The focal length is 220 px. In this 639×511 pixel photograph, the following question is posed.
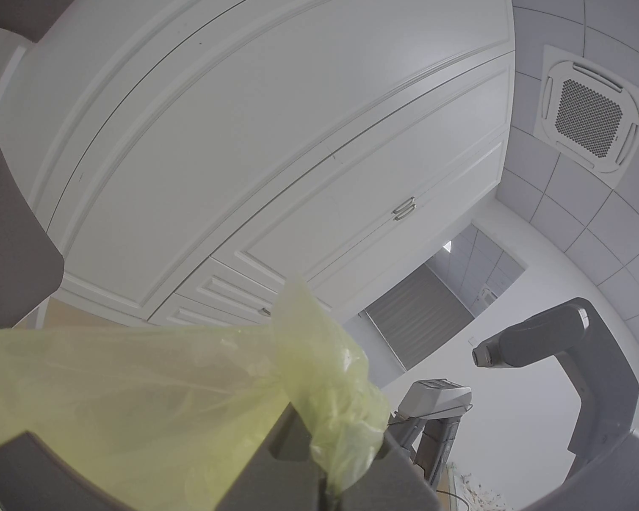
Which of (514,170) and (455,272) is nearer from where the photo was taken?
(514,170)

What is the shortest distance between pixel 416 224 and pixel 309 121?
710 mm

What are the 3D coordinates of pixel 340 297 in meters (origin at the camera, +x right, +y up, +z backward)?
(0.107, -0.216, -1.104)

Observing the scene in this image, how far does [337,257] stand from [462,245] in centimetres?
445.6

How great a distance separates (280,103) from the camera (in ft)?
1.34

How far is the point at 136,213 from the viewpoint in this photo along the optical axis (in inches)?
16.34

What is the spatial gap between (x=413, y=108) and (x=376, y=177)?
23.9 cm

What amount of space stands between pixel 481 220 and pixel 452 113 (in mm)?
2480

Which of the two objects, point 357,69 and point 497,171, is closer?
point 357,69

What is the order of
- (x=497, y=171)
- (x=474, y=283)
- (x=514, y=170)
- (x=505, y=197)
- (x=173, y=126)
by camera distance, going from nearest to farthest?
(x=173, y=126) → (x=497, y=171) → (x=514, y=170) → (x=505, y=197) → (x=474, y=283)

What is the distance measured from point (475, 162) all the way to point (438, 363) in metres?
1.99

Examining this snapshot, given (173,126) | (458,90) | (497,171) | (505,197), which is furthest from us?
(505,197)

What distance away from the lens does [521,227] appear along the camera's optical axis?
2.12 meters

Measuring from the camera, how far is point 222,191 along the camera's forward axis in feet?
1.60

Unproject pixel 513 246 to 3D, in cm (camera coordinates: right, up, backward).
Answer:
(235.1, 12.9, -209.1)

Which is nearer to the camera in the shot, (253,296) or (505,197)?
(253,296)

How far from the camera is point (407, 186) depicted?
0.75 metres

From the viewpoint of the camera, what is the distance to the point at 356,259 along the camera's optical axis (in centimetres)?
93.3

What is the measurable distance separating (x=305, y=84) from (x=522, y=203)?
9.951 feet

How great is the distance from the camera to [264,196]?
21.59 inches

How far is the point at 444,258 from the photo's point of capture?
530.9 centimetres

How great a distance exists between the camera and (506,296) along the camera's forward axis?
1.88 meters

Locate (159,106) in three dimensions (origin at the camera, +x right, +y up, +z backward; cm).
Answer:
(-30.1, 27.8, -30.8)
